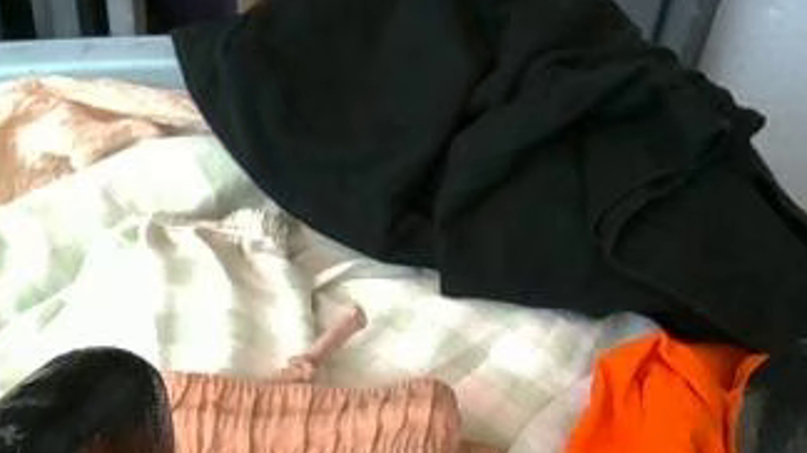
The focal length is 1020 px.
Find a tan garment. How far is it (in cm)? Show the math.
Pixel: (38, 130)
Opposite edges: (23, 81), (63, 175)
Apparent size = √((63 − 23)² + (175 − 81)²) = 102 px
True size ≈ 3.8 cm
Depth = focal length × true size / apparent size = 1020 × 3.8 / 102 = 38.0 cm
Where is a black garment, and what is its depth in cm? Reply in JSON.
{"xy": [449, 100], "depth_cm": 35.2}
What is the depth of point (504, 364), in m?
0.308
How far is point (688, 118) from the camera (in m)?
0.332
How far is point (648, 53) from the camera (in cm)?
35.3
